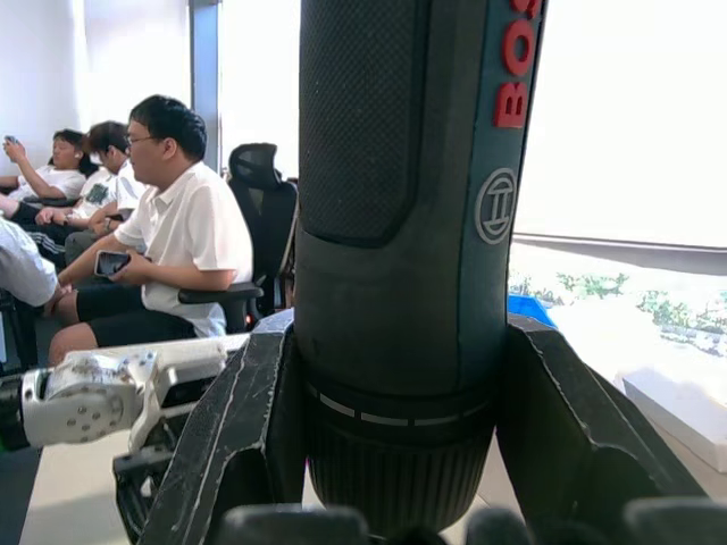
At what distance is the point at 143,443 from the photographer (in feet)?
1.041

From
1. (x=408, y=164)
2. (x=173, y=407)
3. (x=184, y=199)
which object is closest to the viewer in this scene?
(x=408, y=164)

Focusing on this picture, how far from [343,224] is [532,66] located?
0.035 meters

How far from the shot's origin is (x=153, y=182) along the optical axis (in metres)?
1.249

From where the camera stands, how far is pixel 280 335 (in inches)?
3.15

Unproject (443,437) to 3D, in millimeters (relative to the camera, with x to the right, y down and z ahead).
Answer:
(13, 29, 74)

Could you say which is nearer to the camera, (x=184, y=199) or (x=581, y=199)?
(x=581, y=199)

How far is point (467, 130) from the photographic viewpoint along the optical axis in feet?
0.199

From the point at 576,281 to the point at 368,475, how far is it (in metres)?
1.019

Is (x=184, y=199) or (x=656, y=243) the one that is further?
(x=184, y=199)

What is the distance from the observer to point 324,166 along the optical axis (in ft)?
0.219

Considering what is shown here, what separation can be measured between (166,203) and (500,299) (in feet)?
4.127

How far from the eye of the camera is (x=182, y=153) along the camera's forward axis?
1238 millimetres

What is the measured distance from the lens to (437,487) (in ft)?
0.259

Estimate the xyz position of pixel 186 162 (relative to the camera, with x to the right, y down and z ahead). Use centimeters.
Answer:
(-50.2, -29.2, 125.3)

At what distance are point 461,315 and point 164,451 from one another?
0.294 m

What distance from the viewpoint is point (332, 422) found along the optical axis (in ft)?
0.254

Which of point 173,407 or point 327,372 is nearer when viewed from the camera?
point 327,372

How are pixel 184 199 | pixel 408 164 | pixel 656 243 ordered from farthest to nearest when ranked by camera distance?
pixel 184 199 → pixel 656 243 → pixel 408 164

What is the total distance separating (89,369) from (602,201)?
0.940 m

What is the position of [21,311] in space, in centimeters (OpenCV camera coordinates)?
(-98.5, 13.0, 126.0)

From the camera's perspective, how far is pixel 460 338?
0.069 meters
